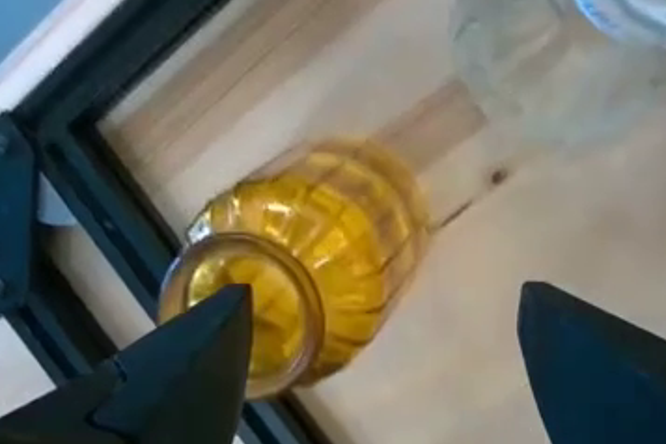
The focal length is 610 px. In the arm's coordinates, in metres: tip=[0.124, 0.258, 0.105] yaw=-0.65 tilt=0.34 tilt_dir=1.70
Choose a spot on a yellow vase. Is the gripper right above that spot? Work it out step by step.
Yellow vase: pixel (297, 267)
Where the gripper would land: (445, 223)
Offset right in the picture ≈ -0.024 m
Offset up in the picture ≈ 0.003 m
Picture right, in the arm's axes = (cos(yaw), sin(yaw)) = (cos(-0.65), sin(-0.65)) = (0.796, -0.605)
Picture up, in the arm's axes = (-sin(yaw), cos(yaw)) = (0.605, 0.796)
Move = offset right × picture right + offset up × picture up = -0.024 × (0.796, -0.605) + 0.003 × (0.605, 0.796) = (-0.017, 0.017) m
Target = tip + move = (0.124, 0.258) + (-0.017, 0.017) = (0.107, 0.275) m
Distance to move = √((-0.017)² + 0.017²) = 0.024 m
Lined up (within 0.02 m)? 0.024 ≥ 0.02, so no
